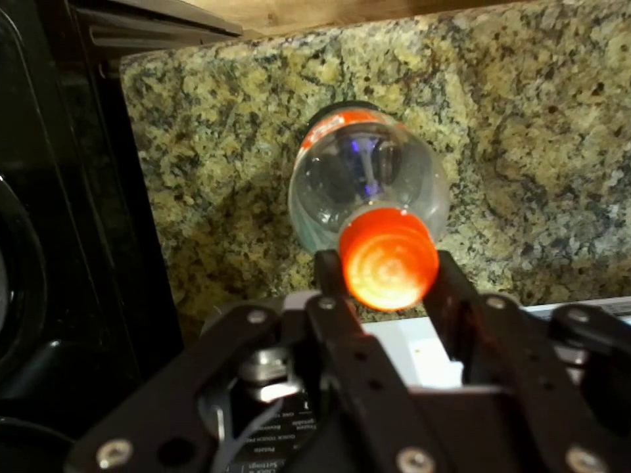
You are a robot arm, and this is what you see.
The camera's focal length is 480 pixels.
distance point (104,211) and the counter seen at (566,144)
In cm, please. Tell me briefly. It comes to 32.9 cm.
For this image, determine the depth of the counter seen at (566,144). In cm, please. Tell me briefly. Around 35.6 cm.
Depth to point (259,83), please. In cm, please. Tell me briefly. Roughly 33.9 cm.
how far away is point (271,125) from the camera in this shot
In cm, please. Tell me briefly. 34.9 cm from the camera.
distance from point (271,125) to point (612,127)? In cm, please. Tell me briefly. Roughly 24.4 cm.
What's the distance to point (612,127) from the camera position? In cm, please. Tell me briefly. Approximately 35.2 cm.
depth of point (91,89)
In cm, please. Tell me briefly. 31.4 cm.
